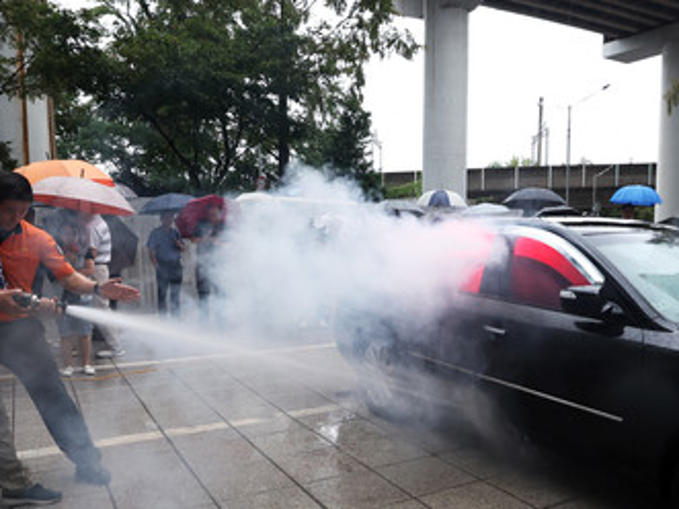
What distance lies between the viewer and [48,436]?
16.2ft

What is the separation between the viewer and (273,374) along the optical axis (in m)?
6.63

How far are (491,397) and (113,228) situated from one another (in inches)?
250

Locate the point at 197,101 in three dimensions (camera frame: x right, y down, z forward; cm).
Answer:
(-316, -348, 1560)

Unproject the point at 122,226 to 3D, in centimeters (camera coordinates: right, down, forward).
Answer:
(-274, -32, 871)

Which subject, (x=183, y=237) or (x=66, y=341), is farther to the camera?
(x=183, y=237)

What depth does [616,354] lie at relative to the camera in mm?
2953

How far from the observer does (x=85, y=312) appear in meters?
4.27

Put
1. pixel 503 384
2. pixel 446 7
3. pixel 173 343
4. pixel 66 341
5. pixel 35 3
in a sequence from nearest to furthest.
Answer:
1. pixel 503 384
2. pixel 66 341
3. pixel 173 343
4. pixel 35 3
5. pixel 446 7

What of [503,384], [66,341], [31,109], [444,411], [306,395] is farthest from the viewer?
[31,109]

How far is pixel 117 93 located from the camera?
51.7 feet

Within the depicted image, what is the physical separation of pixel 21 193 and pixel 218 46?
11.8m

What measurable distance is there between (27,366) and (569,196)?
1536 inches

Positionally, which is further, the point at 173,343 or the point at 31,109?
the point at 31,109

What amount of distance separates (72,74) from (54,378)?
10.7m

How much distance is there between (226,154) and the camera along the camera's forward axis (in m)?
17.6

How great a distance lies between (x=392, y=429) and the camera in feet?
15.4

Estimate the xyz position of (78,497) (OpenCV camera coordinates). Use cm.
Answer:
(-147, 141, 379)

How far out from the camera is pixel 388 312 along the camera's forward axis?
15.6 feet

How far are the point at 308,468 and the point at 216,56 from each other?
12.3m

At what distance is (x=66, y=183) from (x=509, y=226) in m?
4.53

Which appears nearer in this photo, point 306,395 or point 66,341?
point 306,395

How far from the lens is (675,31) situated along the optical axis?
2735 centimetres
